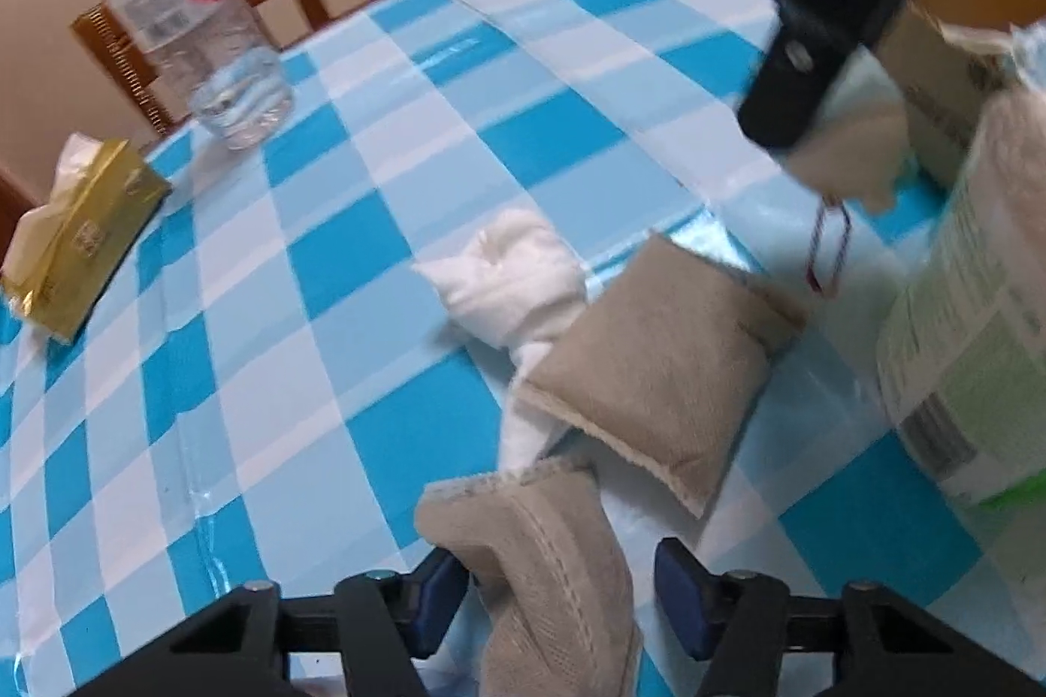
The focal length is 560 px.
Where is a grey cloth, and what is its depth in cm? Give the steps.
Pixel: (659, 370)
Edge pixels: (592, 304), (748, 409)
Size in the image = sqrt((748 - 592)**2 + (409 - 304)**2) = 188 px
Actual size ~ 5.7 cm
Depth = focal length * actual size / size in the image = 560 * 5.7 / 188 = 17.0 cm
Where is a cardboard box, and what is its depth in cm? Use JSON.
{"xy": [947, 82], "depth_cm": 15.1}
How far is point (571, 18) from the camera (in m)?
0.278
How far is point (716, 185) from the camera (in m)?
0.211
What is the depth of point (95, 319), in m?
0.261
